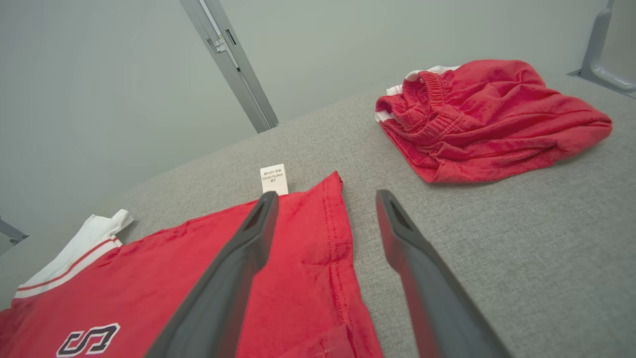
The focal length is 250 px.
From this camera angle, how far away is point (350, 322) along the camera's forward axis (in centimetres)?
14.8

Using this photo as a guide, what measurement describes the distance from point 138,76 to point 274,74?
311 mm

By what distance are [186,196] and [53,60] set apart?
1.714 ft

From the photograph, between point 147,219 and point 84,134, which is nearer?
point 147,219

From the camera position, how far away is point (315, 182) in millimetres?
254

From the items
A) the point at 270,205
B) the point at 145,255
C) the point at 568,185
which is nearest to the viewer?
the point at 270,205

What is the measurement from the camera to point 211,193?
30.2 centimetres

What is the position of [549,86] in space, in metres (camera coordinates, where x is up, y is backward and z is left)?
(0.108, -0.273, -0.271)

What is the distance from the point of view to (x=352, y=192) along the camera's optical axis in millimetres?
229

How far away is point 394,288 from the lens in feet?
0.53

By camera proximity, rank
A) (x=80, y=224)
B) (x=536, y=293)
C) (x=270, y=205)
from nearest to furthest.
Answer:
(x=270, y=205), (x=536, y=293), (x=80, y=224)

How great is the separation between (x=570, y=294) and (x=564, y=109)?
0.15m

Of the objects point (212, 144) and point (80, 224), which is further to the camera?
point (212, 144)

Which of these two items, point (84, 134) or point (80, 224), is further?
point (84, 134)

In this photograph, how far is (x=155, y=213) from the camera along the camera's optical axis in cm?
31.4

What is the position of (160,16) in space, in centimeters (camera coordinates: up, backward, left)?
(33.5, -49.0, 32.4)

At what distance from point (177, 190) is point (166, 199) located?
0.060ft

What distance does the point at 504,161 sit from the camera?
18.7 cm

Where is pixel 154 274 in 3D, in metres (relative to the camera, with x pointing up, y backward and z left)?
(-0.092, -0.231, 0.156)

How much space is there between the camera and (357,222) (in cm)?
20.4

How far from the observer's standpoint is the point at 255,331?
158 mm

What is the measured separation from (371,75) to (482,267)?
0.58 metres

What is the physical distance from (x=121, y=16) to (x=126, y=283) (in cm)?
53.7
